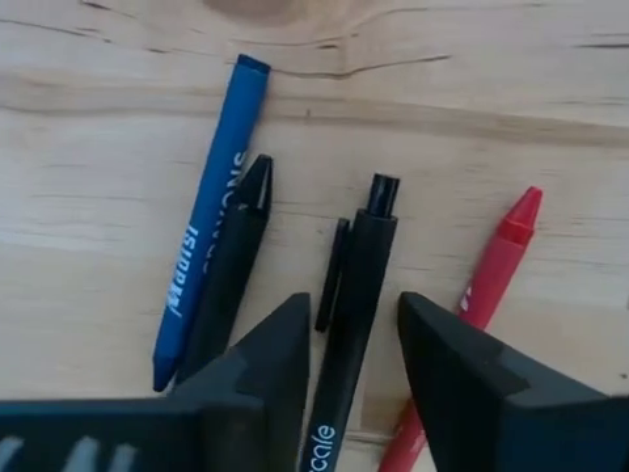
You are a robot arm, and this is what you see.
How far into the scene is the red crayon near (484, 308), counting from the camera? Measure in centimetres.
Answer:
10.1 centimetres
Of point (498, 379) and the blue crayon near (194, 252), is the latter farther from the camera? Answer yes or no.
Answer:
Yes
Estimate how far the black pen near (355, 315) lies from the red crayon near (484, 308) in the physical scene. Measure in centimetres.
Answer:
3.1 centimetres
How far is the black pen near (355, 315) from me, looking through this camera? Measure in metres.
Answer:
0.102 metres
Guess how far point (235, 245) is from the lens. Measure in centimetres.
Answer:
9.8 centimetres
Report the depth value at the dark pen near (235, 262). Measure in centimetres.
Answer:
9.9 centimetres
